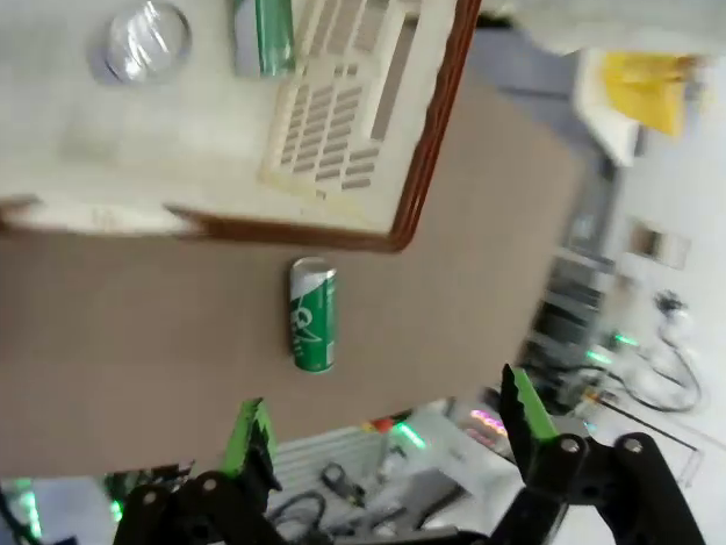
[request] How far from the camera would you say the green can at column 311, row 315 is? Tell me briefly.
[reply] Around 0.47 m.
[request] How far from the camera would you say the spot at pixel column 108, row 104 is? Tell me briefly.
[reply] Around 0.29 m.
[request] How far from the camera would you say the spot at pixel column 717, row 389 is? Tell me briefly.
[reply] Around 2.51 m.
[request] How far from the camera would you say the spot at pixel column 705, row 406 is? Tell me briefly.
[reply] Around 2.58 m.
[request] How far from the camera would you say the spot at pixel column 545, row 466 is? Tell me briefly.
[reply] Around 0.08 m.
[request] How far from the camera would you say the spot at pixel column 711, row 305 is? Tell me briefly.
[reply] Around 2.60 m.
